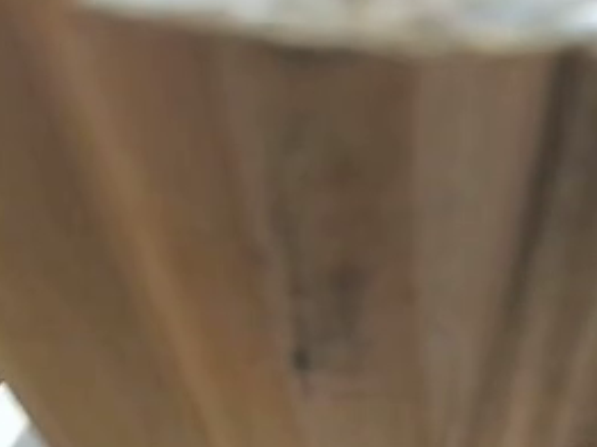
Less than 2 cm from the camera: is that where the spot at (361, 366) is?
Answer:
no
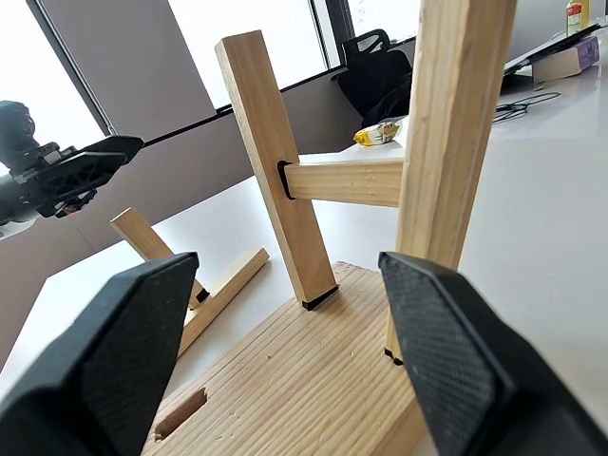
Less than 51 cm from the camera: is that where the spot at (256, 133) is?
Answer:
yes
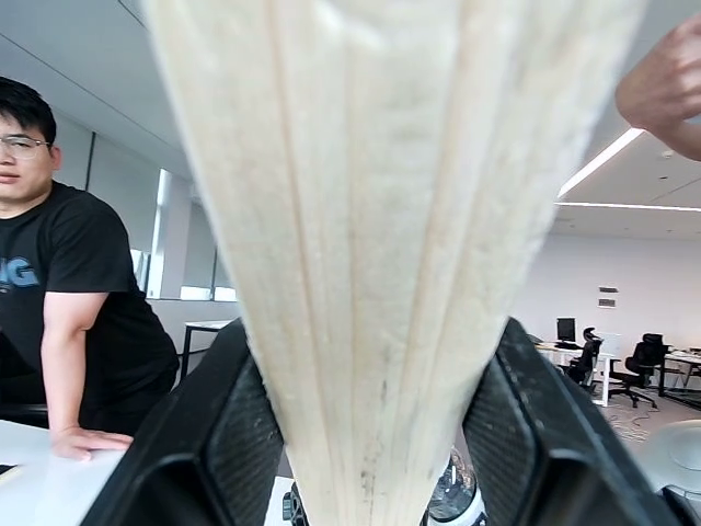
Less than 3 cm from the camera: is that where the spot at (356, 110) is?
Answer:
no
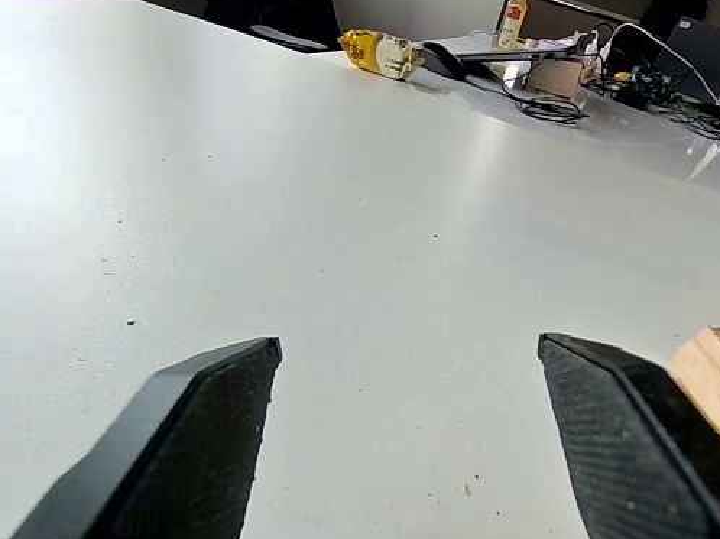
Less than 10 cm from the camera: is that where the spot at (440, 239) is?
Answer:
no
